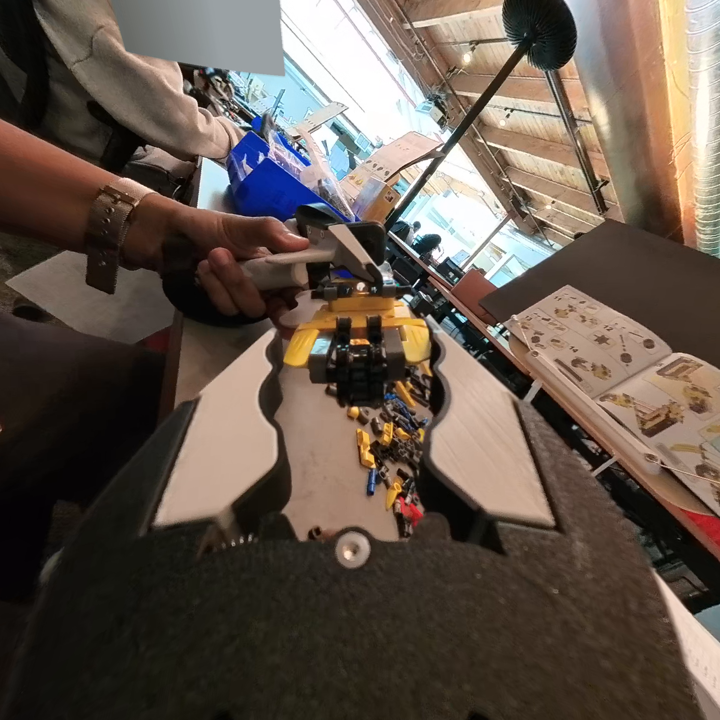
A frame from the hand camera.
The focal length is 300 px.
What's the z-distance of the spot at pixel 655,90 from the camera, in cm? around 241 cm
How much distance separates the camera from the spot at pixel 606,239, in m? around 0.55 m
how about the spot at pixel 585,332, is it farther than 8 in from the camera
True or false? true
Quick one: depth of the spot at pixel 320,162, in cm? around 56 cm
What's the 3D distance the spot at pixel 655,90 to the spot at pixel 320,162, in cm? around 353 cm
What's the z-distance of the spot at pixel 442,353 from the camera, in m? around 0.12 m
